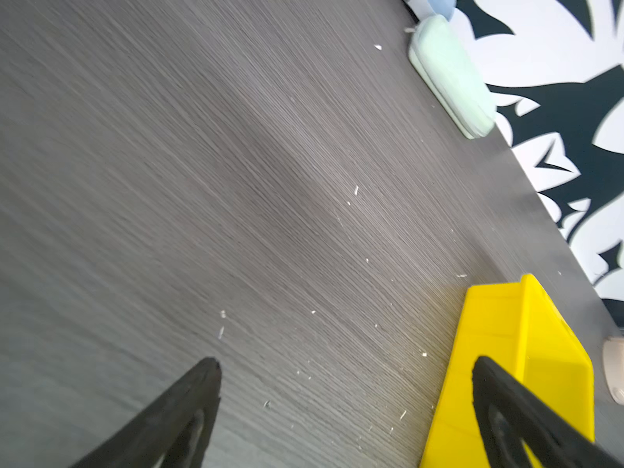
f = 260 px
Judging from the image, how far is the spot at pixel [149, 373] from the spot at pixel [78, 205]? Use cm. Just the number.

9.6

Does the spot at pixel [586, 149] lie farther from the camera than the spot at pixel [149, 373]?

Yes.

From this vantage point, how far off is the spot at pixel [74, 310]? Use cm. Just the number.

14.9

